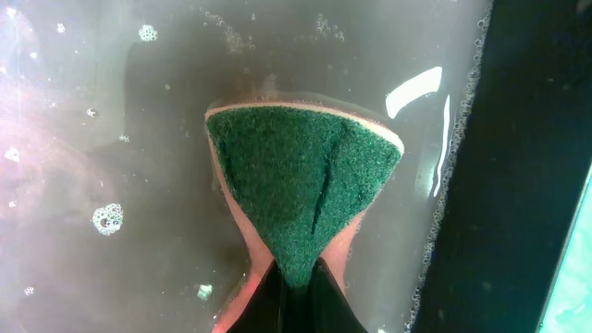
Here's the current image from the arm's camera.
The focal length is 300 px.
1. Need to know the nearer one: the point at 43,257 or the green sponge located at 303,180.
green sponge located at 303,180
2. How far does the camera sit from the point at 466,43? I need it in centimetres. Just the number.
9.3
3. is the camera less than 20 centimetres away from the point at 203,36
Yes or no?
Yes
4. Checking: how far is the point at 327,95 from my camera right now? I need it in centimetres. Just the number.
9.5
